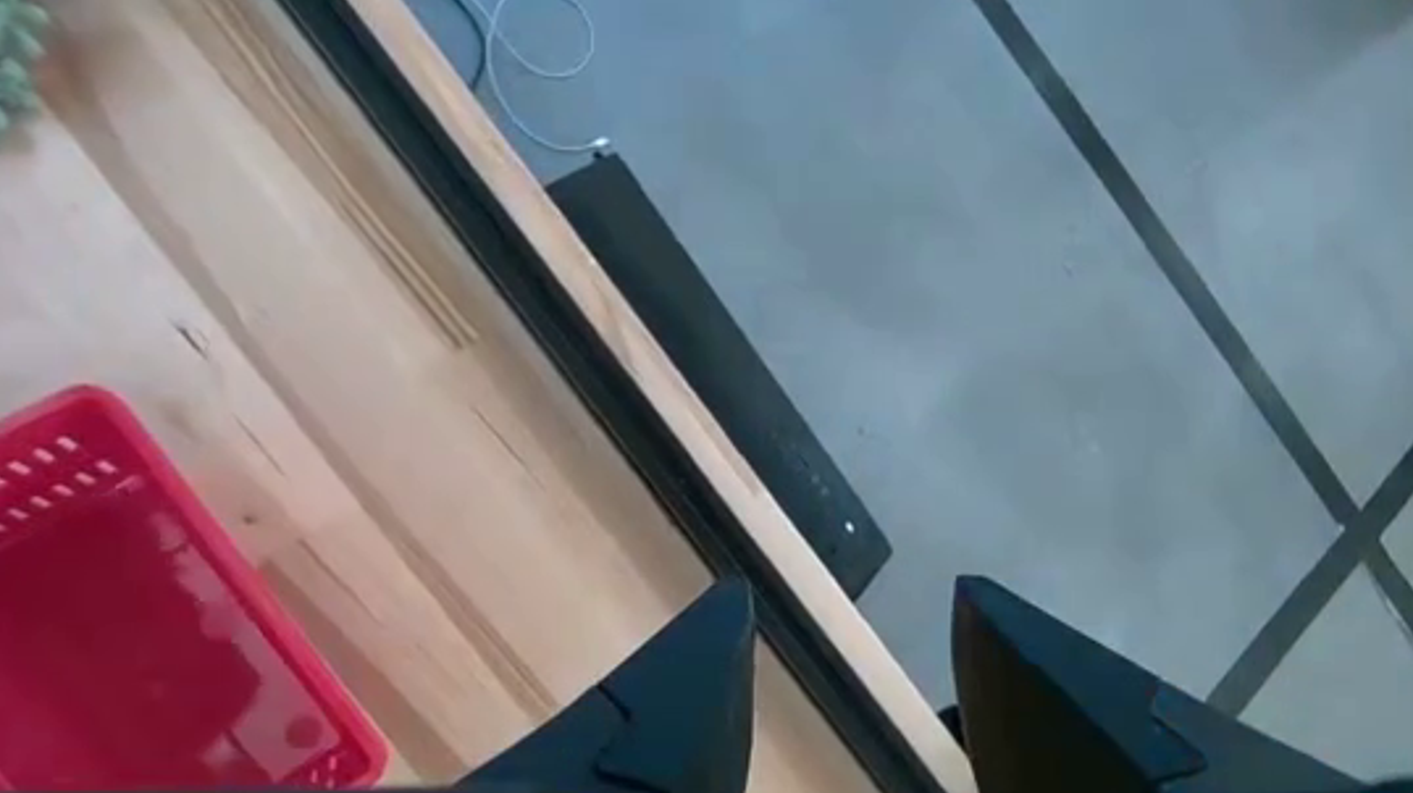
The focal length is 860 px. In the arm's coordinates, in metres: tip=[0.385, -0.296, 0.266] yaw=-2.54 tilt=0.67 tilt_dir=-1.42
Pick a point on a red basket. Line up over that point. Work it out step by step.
Red basket: pixel (127, 676)
Spot straight below the gripper: (602, 650)
Offset right in the picture: about -0.168 m
Offset up in the picture: about -0.011 m
Picture right, in the arm's axes = (cos(yaw), sin(yaw)) = (cos(-2.54), sin(-2.54)) = (-0.824, -0.566)
Picture up, in the arm's axes = (-sin(yaw), cos(yaw)) = (0.566, -0.824)
Move = offset right * picture right + offset up * picture up = -0.168 * (-0.824, -0.566) + (-0.011) * (0.566, -0.824) = (0.132, 0.104) m
Goal = tip + move = (0.385, -0.296) + (0.132, 0.104) = (0.517, -0.192) m
Length of the move = sqrt(0.132^2 + 0.104^2) = 0.168 m
Lined up to begin with (within 0.02 m)? 0.168 >= 0.02, so no
